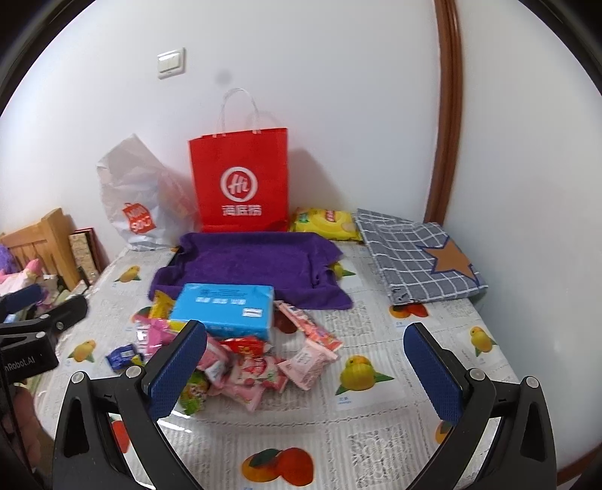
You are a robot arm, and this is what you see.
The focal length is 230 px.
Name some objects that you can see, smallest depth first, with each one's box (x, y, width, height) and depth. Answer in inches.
green snack package: [179, 371, 31, 44]; 8.2 in
pink snack package: [208, 376, 58, 36]; 9.4 in
pink snack package: [135, 322, 28, 39]; 9.8 in
pink snack package: [229, 356, 59, 37]; 10.6 in
red and white candy wrapper: [219, 335, 52, 22]; 11.0 in
pink snack package: [278, 339, 60, 51]; 11.1 in
blue box: [169, 283, 105, 58]; 12.3 in
yellow chip bag: [148, 290, 27, 29]; 12.7 in
pink snack package: [275, 301, 68, 51]; 13.3 in
white plastic bag: [97, 135, 100, 115]; 17.1 in
red paper bag: [189, 89, 100, 143]; 19.2 in
purple towel: [149, 232, 204, 77]; 19.5 in
gray checkered cloth: [354, 209, 134, 96]; 21.7 in
yellow chip bag: [289, 208, 73, 33]; 23.1 in

